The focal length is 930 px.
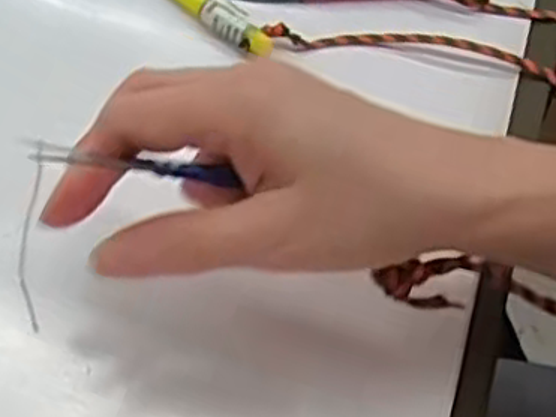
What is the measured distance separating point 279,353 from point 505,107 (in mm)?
170

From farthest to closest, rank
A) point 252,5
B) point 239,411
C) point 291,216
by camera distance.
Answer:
1. point 252,5
2. point 239,411
3. point 291,216

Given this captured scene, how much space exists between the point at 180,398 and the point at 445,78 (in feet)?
0.629

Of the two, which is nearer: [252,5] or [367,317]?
[367,317]

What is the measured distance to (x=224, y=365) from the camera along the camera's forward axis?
0.335 m

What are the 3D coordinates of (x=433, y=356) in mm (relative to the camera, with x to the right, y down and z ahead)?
(56, 52, 340)

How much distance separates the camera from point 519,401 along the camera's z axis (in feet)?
1.627

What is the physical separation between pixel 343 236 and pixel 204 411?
0.300 ft

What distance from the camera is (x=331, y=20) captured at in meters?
0.437

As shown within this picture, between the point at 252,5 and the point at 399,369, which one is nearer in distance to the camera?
the point at 399,369

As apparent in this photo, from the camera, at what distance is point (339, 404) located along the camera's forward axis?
332 millimetres

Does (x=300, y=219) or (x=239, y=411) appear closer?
(x=300, y=219)

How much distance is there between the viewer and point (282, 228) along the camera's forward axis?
0.272m

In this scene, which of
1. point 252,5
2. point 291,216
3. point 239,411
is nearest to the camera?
point 291,216

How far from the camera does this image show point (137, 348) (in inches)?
13.28

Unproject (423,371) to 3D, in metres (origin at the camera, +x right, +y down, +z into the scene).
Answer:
(0.052, 0.057, 0.339)

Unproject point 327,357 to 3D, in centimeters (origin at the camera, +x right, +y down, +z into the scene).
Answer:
(1.8, 5.2, 34.0)

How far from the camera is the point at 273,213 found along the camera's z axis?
27.1cm

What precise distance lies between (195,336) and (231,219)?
0.251 ft

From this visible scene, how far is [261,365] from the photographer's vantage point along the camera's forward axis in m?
0.336

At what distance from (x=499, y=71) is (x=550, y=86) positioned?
0.082ft

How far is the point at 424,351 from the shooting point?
341 millimetres

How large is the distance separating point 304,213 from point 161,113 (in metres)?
0.054
